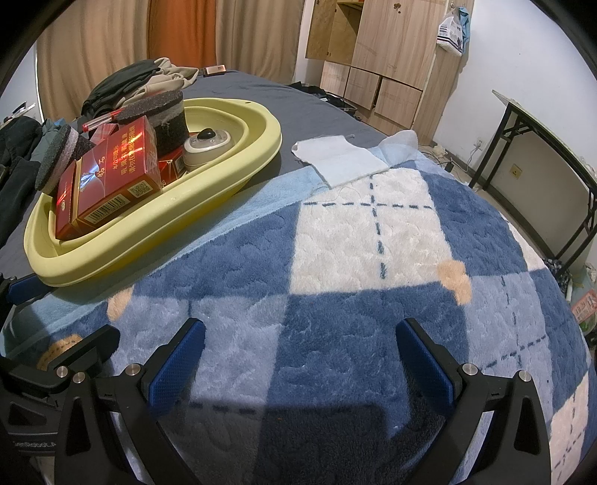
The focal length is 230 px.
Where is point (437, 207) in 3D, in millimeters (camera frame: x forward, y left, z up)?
(164, -112, 39)

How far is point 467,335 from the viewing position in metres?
0.10

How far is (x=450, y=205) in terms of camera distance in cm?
16.8

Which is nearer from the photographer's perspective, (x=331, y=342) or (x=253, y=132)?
(x=331, y=342)

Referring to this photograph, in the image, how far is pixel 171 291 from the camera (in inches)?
4.61

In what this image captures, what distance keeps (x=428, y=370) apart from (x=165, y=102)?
0.842 feet

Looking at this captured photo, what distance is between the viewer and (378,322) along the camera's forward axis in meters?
0.11

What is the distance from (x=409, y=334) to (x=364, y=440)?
2.07 inches

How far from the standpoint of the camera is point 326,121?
0.882 ft

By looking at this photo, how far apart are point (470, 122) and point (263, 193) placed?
72.10 inches

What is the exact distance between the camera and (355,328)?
10.5 centimetres

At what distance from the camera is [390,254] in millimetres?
132

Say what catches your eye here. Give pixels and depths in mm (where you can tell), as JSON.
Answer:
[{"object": "blue checked blanket", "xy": [335, 283], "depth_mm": 121}, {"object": "pale yellow basin", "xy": [209, 194], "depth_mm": 144}, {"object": "folding table", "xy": [547, 134]}, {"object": "white cloth", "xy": [339, 160], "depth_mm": 193}]

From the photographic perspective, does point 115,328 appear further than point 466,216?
No

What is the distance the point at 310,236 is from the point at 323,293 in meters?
0.04

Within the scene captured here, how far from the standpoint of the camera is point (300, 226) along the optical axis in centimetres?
14.6

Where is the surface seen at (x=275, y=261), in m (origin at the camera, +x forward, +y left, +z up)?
(0.131, 0.015, -0.004)

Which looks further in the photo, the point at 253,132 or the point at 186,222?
the point at 253,132
